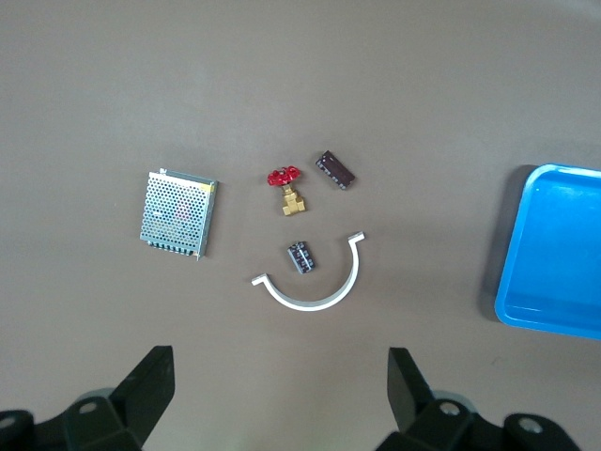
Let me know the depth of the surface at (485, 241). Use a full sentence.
Along the camera's viewing axis, the surface at (485, 241) is 59.8 centimeters out.

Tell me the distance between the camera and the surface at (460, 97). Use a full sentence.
The z-distance from the camera to the surface at (460, 97) is 56.5 centimeters.

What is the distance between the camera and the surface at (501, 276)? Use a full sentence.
The z-distance from the camera to the surface at (501, 276) is 57.8 centimeters.

